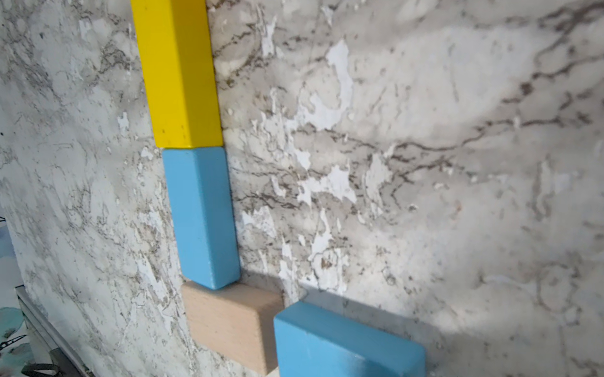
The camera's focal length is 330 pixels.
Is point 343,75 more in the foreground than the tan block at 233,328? Yes
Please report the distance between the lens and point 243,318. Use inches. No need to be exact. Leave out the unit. 5
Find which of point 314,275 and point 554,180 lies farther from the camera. point 314,275
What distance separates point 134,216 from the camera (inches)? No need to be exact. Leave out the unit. 9
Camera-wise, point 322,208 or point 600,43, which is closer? point 600,43
